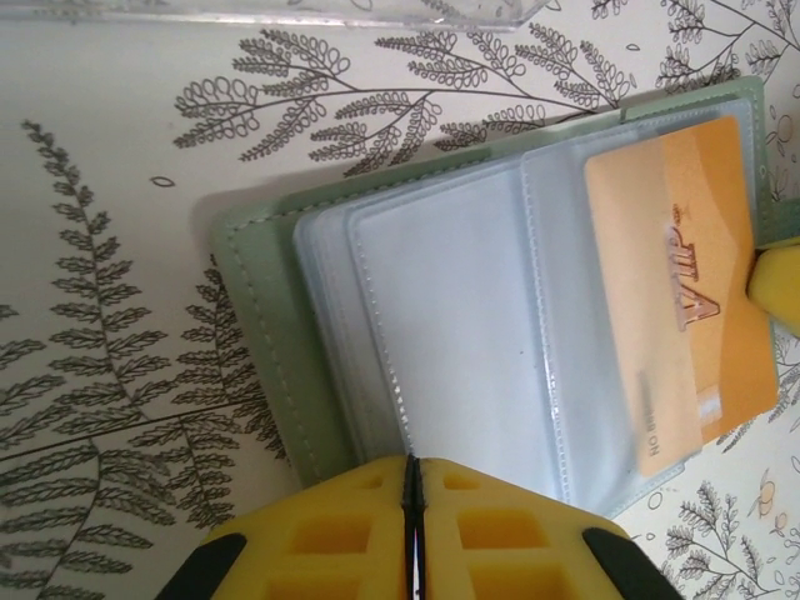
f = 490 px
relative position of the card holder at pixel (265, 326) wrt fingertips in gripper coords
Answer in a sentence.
Getting the fingertips onto the card holder at pixel (265, 326) requires moving 2.6 cm left, 3.0 cm up and 0.6 cm forward.
